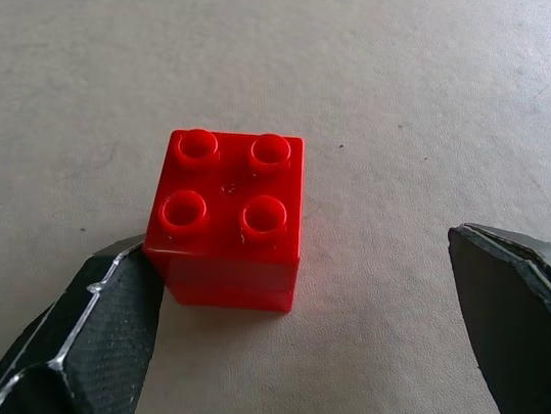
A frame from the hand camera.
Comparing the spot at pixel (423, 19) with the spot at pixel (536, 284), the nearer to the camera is the spot at pixel (536, 284).
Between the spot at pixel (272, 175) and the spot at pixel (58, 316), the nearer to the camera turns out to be the spot at pixel (58, 316).
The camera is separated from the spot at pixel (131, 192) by 126 mm.
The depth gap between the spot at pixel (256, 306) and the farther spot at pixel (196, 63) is 48 mm.
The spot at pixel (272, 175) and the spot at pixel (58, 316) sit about 48 mm from each other.
